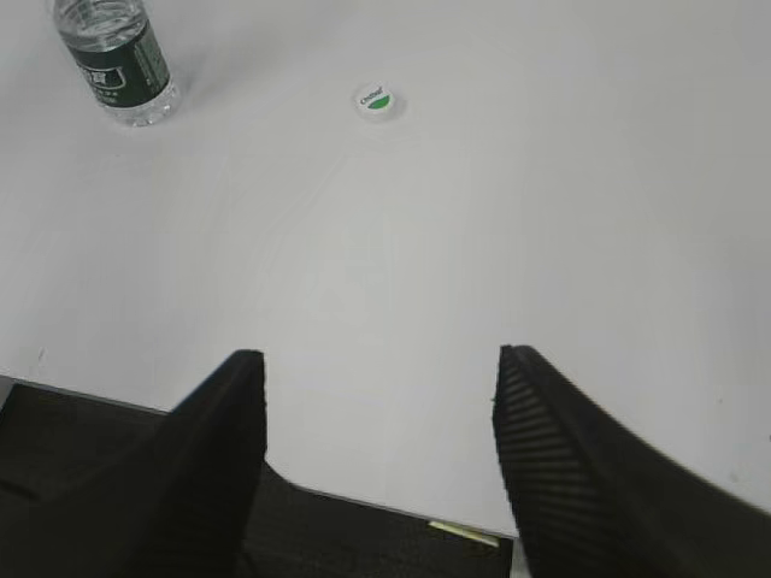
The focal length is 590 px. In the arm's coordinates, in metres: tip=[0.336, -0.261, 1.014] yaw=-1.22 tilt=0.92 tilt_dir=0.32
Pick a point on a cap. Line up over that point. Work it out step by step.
Cap: at (377, 101)
Going straight down, the gripper lands at: (352, 557)
Offset right in the picture ≈ 0.011 m
Offset up in the picture ≈ 0.292 m
Picture right, in the arm's axes = (cos(yaw), sin(yaw)) = (cos(-1.22), sin(-1.22)) = (0.344, -0.939)
Picture up, in the arm's axes = (-sin(yaw), cos(yaw)) = (0.939, 0.344)
Move = offset right · picture right + offset up · picture up = 0.011 · (0.344, -0.939) + 0.292 · (0.939, 0.344) = (0.278, 0.090) m
Goal = tip + move = (0.336, -0.261) + (0.278, 0.090) = (0.614, -0.171) m
Length of the move = √(0.278² + 0.090²) = 0.292 m
Lined up before moving (within 0.02 m)? 0.292 ≥ 0.02, so no
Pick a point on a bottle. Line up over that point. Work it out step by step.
Bottle: at (117, 54)
Going straight down, the gripper lands at: (352, 557)
Offset right in the picture ≈ -0.165 m
Offset up in the picture ≈ 0.282 m
Picture right, in the arm's axes = (cos(yaw), sin(yaw)) = (cos(-1.22), sin(-1.22)) = (0.344, -0.939)
Picture up, in the arm's axes = (-sin(yaw), cos(yaw)) = (0.939, 0.344)
Move = offset right · picture right + offset up · picture up = -0.165 · (0.344, -0.939) + 0.282 · (0.939, 0.344) = (0.208, 0.252) m
Goal = tip + move = (0.336, -0.261) + (0.208, 0.252) = (0.544, -0.009) m
Length of the move = √(0.208² + 0.252²) = 0.327 m
Lined up before moving (within 0.02 m)? 0.327 ≥ 0.02, so no
